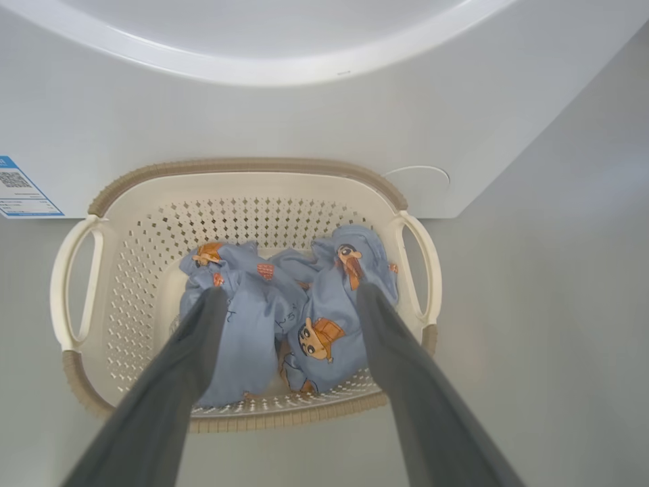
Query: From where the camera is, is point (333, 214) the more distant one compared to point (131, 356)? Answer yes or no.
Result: Yes.
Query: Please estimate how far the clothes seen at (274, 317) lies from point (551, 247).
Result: 0.45 m.
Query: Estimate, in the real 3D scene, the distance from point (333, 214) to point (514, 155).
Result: 0.20 m.
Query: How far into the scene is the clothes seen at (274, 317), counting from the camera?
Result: 0.30 m.
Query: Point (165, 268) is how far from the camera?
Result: 0.37 m.
